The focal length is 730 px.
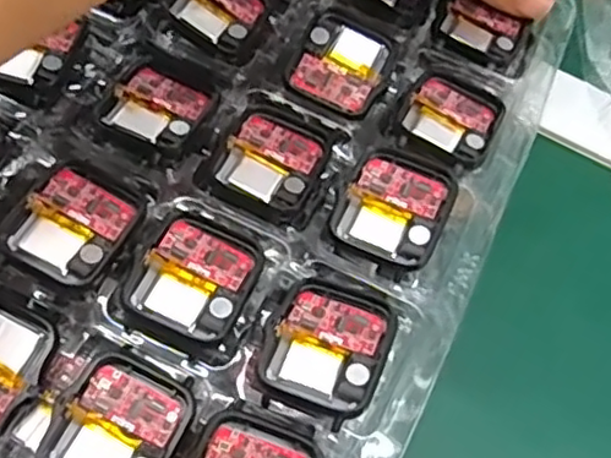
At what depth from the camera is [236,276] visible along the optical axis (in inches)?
9.48

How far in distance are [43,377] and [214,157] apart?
0.319ft

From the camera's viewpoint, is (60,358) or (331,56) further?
(331,56)

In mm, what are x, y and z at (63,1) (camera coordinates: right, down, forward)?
(-66, -62, 201)

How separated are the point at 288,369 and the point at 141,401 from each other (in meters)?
0.05

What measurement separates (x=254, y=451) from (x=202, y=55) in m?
0.16

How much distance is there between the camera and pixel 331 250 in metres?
0.26

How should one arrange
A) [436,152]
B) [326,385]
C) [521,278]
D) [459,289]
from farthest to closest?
[521,278] → [436,152] → [459,289] → [326,385]

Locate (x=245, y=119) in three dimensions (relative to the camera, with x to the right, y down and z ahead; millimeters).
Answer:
(-23, -41, 277)

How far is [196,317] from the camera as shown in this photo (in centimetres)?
23.1

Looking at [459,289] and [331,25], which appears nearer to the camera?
[459,289]

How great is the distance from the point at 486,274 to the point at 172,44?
165 millimetres

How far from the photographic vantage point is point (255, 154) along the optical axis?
272 mm

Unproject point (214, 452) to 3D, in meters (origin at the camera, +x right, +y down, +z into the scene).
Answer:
(-0.027, 0.066, 0.212)

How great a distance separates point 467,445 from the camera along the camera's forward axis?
285 mm

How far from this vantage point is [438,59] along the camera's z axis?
0.30m

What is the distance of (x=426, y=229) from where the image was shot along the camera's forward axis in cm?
25.6

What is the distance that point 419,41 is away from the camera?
307 mm

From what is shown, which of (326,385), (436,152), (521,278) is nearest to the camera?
(326,385)

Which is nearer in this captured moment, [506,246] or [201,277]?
[201,277]

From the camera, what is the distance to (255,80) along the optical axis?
0.950 feet

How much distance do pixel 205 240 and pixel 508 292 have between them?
144 mm

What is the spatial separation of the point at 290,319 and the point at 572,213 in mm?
168
